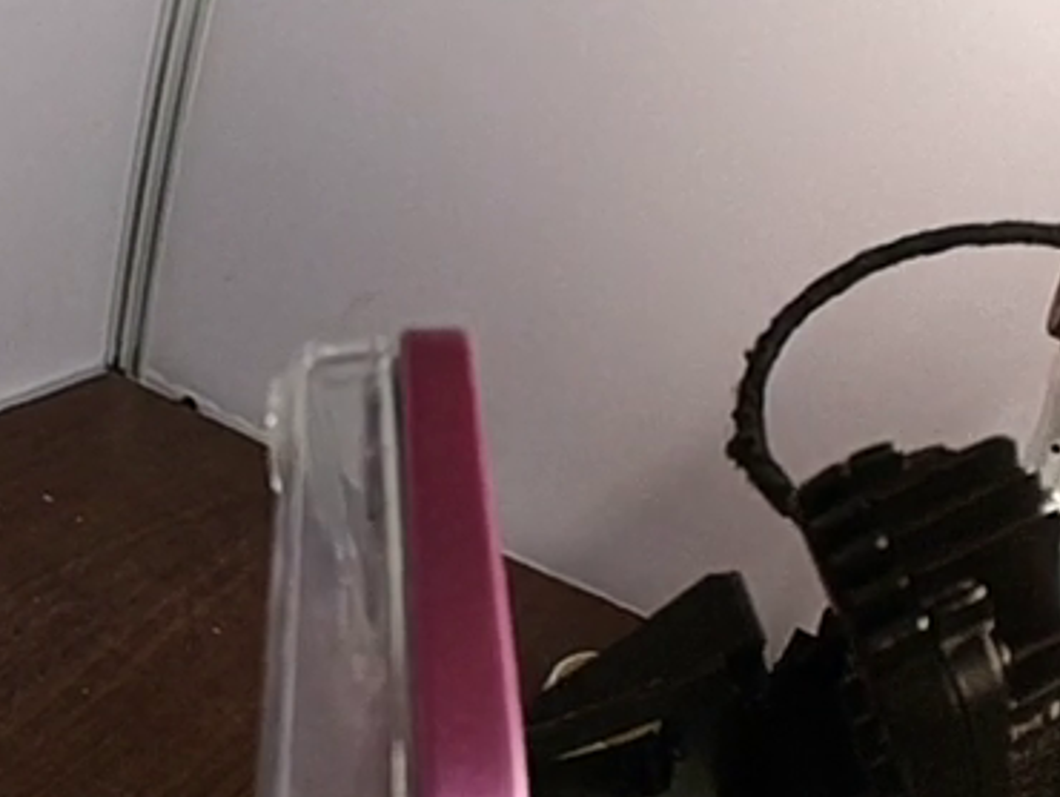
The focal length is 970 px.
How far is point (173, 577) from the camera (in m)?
0.648
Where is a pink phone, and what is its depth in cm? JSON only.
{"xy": [391, 786], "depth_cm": 5.9}
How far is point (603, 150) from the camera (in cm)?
73.1
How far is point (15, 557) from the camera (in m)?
0.619
